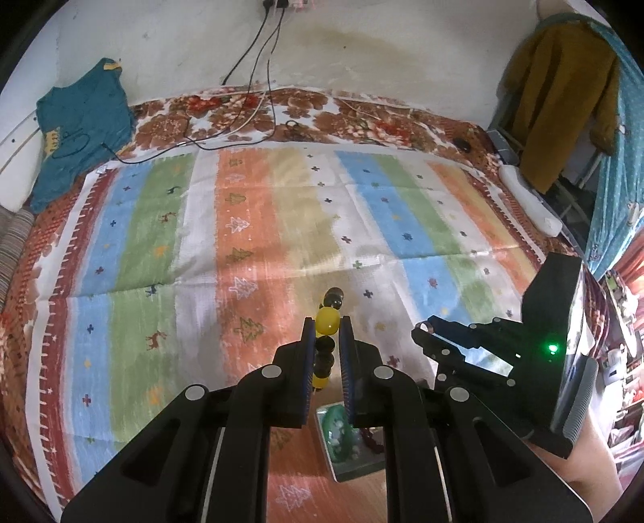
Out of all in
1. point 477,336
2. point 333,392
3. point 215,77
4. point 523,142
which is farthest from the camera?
point 523,142

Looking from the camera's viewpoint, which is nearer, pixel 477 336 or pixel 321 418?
pixel 477 336

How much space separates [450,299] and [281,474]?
1.321ft

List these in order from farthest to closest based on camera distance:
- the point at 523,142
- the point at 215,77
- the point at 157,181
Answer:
the point at 523,142 > the point at 215,77 > the point at 157,181

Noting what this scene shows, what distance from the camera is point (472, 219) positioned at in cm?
62.1

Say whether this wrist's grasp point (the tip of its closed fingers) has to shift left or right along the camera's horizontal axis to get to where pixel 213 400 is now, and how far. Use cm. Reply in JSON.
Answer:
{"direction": "left", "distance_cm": 3.6}

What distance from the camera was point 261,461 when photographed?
0.143ft

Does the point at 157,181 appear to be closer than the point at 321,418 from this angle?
No

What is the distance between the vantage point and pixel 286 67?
693 mm

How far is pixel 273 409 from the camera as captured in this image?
6.5 centimetres

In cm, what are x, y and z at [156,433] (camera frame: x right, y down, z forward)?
(-4.7, 4.7, 4.4)

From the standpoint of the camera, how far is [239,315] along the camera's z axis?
0.327 metres

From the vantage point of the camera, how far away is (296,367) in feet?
0.273

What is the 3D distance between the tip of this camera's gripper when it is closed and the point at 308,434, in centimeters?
21.0

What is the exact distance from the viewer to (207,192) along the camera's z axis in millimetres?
451

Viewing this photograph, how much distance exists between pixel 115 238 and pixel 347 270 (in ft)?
1.452

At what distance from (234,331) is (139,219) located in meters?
0.309

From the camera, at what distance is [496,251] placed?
559mm

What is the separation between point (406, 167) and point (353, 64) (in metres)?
0.503

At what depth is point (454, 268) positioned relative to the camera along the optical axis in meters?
0.475

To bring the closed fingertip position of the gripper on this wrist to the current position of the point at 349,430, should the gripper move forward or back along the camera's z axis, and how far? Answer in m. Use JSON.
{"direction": "forward", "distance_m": 0.131}

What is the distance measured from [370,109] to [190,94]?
0.695 m

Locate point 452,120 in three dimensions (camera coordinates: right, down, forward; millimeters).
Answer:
(621, -718, 953)

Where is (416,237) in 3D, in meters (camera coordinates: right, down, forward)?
(0.192, -0.059, 0.502)

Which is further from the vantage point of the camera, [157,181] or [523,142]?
[523,142]

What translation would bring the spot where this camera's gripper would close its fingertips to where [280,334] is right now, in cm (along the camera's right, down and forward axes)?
(-6.2, 6.0, 19.6)

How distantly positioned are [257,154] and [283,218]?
0.237 metres
